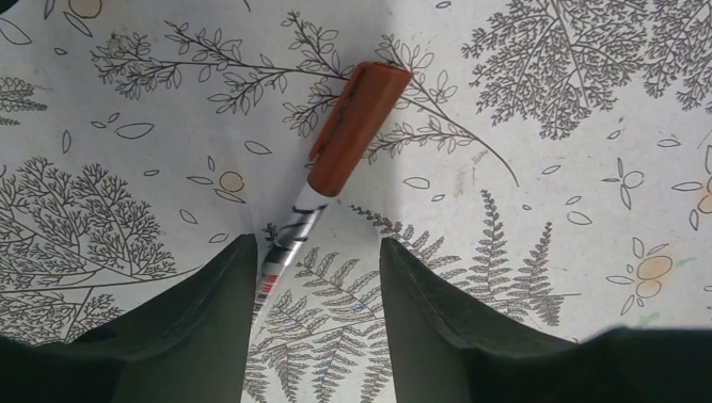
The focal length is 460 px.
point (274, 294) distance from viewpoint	163 mm
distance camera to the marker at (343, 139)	129 mm
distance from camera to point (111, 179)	136 mm
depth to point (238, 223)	148 mm
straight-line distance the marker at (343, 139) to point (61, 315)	121 mm
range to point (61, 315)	158 mm
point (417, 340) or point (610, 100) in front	point (417, 340)
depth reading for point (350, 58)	127 mm
